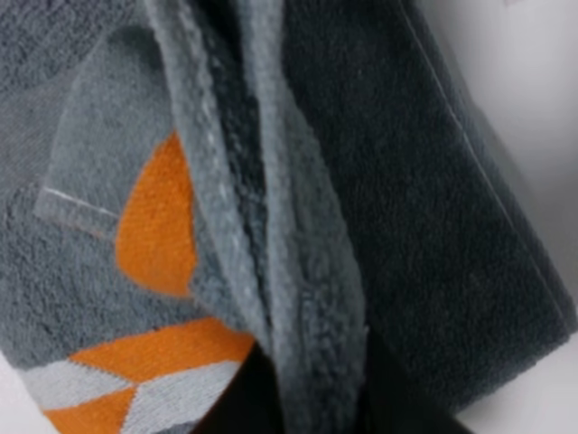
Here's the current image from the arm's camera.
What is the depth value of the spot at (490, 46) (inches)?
It's about 6.2 inches away.

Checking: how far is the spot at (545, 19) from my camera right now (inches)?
Somewhere near 6.1 inches.

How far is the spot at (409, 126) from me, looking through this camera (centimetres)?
About 16.0 centimetres from the camera.

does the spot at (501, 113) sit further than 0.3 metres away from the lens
Nope.

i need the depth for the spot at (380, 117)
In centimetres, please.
Roughly 15.9 centimetres from the viewpoint.

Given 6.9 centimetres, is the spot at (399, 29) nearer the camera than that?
Nope.

